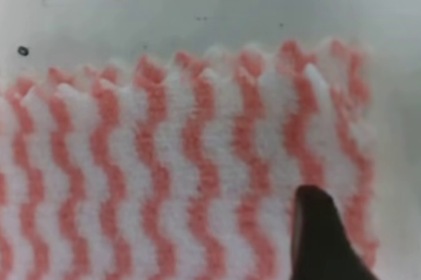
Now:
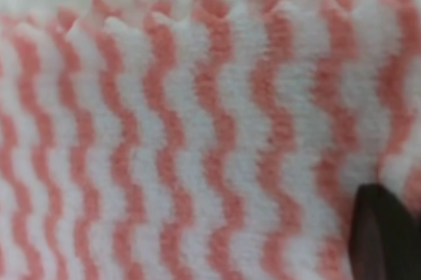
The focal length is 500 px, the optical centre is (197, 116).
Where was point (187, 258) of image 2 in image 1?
out of view
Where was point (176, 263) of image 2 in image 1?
out of view
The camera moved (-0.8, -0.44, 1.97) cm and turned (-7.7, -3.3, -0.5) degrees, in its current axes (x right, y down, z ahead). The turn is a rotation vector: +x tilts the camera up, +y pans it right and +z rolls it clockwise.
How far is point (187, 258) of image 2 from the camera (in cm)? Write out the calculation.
Match in image 1: out of view, so can't triangulate
Depth by eye ≈ 14.5 cm
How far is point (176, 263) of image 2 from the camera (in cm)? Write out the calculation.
Match in image 1: out of view, so can't triangulate
Depth by eye ≈ 14.3 cm
